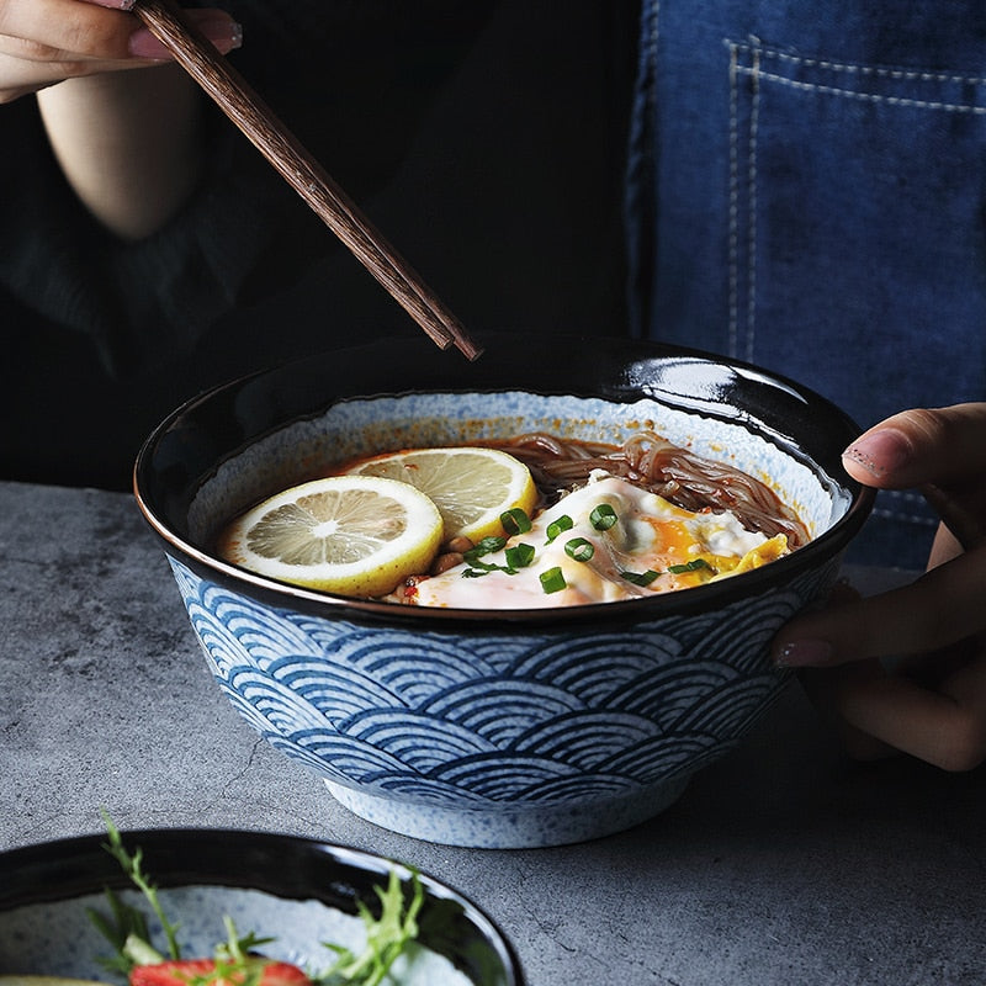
What would a ruler say the lemon slice @ 338,535 is, lengthwise, in centimeters?
That's around 6.4 centimetres.

How much is the width of the ceramic ramen bowl @ 496,671, in centimeters?
Maybe 16.6 centimetres.

Can you tell me whether the bowl rim @ 509,616 or the black glazed rim @ 492,370 is the bigger object?
The black glazed rim comes out bigger.

What is the distance between the camera and the bowl rim @ 509,616, in centimeters?
46.6 centimetres from the camera.

The black glazed rim @ 492,370 or the bowl foot @ 513,817: which one is farther away from the camera?
The black glazed rim is further.

Longest side of the bowl foot @ 513,817 — how long, in centimeters?
Around 9.2 centimetres long.

